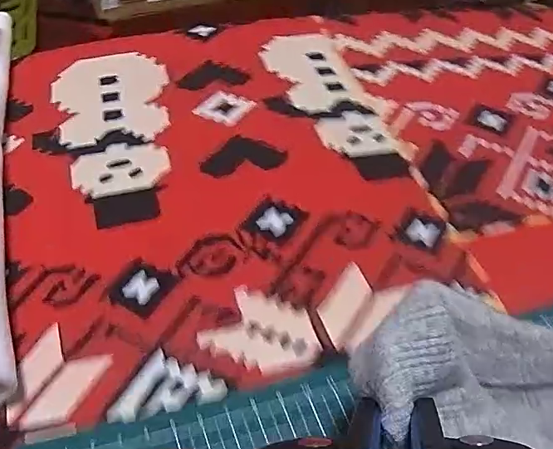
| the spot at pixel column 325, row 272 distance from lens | 26.5 cm |
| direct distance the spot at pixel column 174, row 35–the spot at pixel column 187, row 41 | 1.3 cm |
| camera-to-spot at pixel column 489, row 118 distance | 35.2 cm |
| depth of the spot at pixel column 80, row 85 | 35.0 cm |
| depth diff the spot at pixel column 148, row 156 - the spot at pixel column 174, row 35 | -8.3 cm |
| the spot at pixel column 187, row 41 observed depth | 38.7 cm |
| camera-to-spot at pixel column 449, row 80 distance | 37.6 cm |
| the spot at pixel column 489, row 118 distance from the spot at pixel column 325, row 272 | 16.1 cm |
